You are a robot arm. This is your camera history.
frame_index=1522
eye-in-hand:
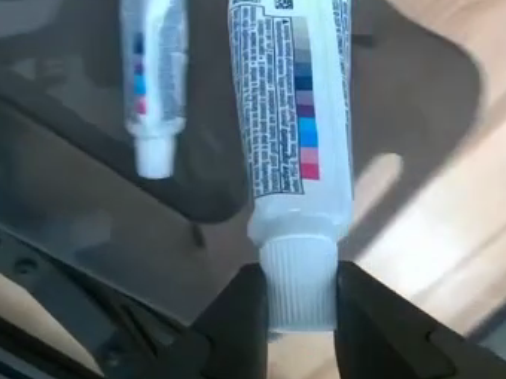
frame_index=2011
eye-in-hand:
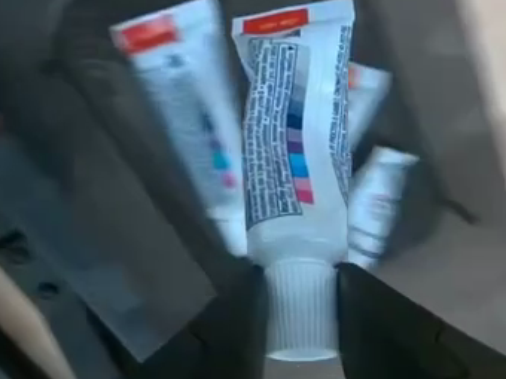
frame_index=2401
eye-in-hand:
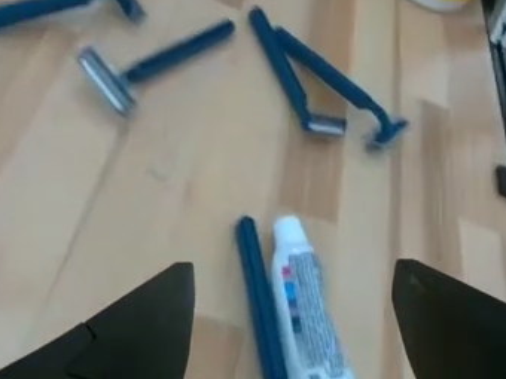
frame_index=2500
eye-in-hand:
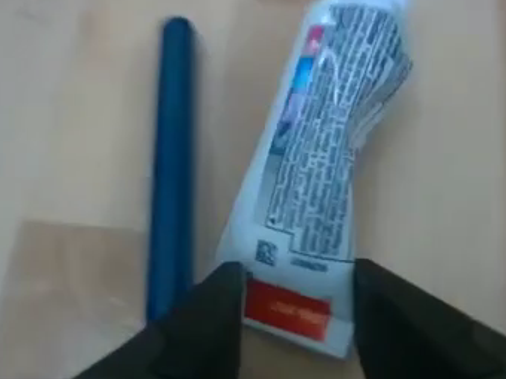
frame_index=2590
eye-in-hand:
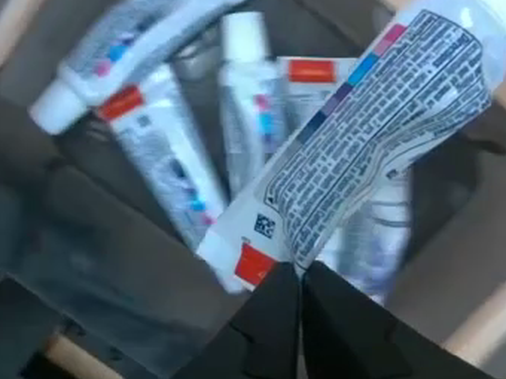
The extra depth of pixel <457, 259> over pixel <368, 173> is 14 cm.
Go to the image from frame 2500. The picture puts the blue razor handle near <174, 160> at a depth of 12 cm.
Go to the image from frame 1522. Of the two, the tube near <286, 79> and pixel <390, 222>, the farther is pixel <390, 222>.
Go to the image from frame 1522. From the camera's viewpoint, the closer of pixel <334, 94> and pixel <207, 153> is pixel <334, 94>.
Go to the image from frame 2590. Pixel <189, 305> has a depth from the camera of 25 cm.
